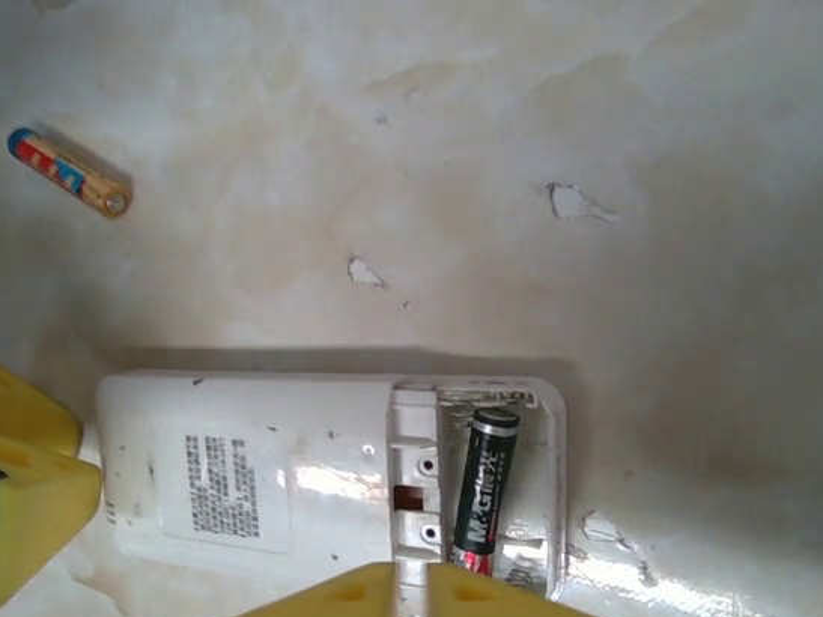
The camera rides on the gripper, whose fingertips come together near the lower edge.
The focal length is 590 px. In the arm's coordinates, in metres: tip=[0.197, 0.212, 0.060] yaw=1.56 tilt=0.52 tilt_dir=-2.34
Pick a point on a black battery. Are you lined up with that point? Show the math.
Black battery: pixel (492, 440)
Spot straight below the gripper: (477, 514)
Error right in the image ≈ 0.004 m
Error up in the image ≈ 0.017 m
Image right, in the arm's axes = (cos(yaw), sin(yaw)) = (cos(1.56), sin(1.56)) = (0.011, 1.000)
Image up, in the arm's axes = (-sin(yaw), cos(yaw)) = (-1.000, 0.011)
Move = error right × image right + error up × image up = 0.004 × (0.011, 1.000) + 0.017 × (-1.000, 0.011) = (-0.017, 0.004) m
New position = tip + move = (0.197, 0.212) + (-0.017, 0.004) = (0.180, 0.216) m
Distance to move = √((-0.017)² + 0.004²) = 0.017 m
Lined up (within 0.02 m)? 0.017 < 0.02, so yes
